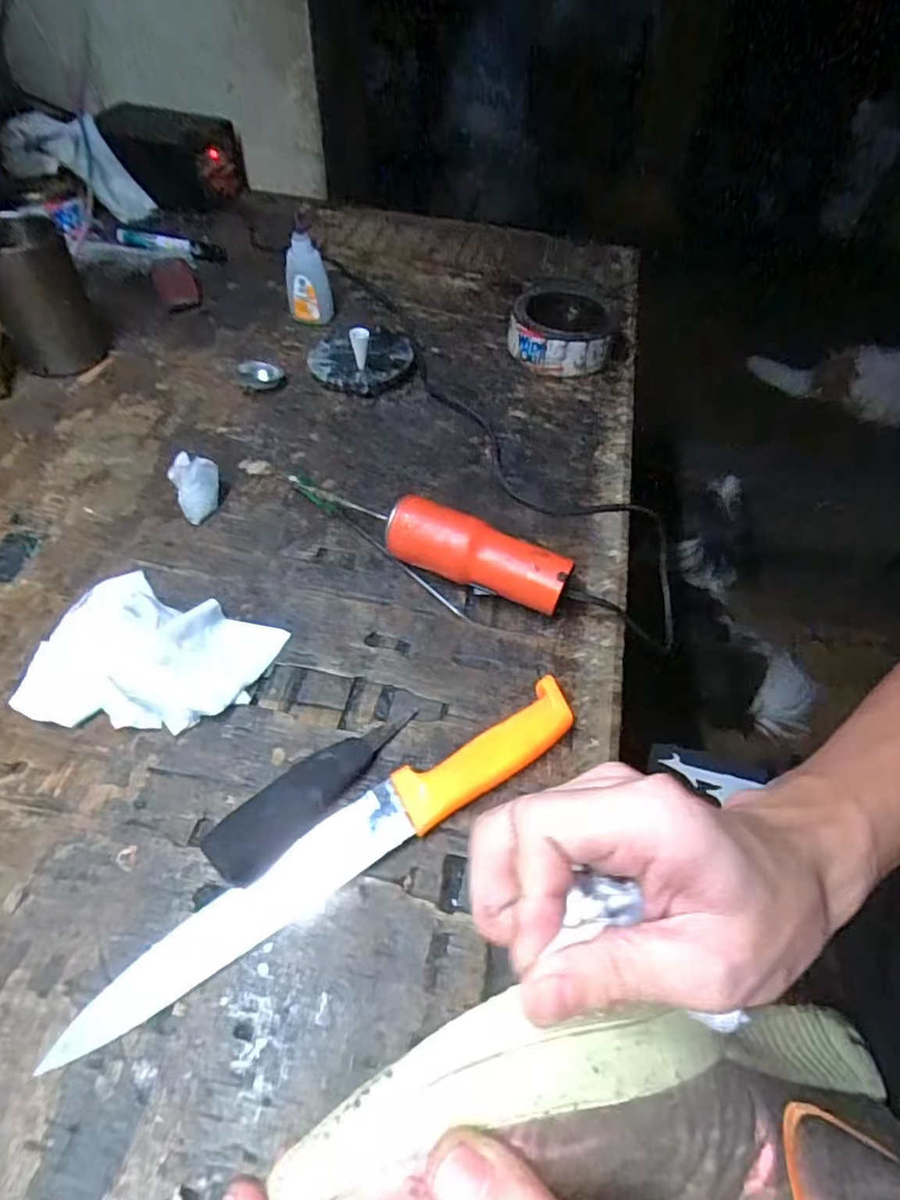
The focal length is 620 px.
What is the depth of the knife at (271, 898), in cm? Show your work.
Edge pixels: (33, 1071), (565, 698)
Actual span parallel to the image plane ≈ 33.4 cm
Apparent span = sqrt((565 - 33)^2 + (1071 - 698)^2) = 650 px
Depth = focal length * actual span / apparent span = 620 * 33.4 / 650 = 31.9 cm
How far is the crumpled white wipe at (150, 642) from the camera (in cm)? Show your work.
Edge pixels: (35, 653), (280, 653)
Actual span parallel to the image plane ≈ 14.9 cm
Apparent span = 280 - 35 = 245 px
Depth = focal length * actual span / apparent span = 620 * 14.9 / 245 = 37.7 cm
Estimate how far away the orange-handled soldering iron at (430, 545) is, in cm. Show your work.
Edge pixels: (288, 481), (564, 590)
Actual span parallel to the image plane ≈ 20.8 cm
Apparent span = sqrt((564 - 288)^2 + (590 - 481)^2) = 297 px
Depth = focal length * actual span / apparent span = 620 * 20.8 / 297 = 43.4 cm
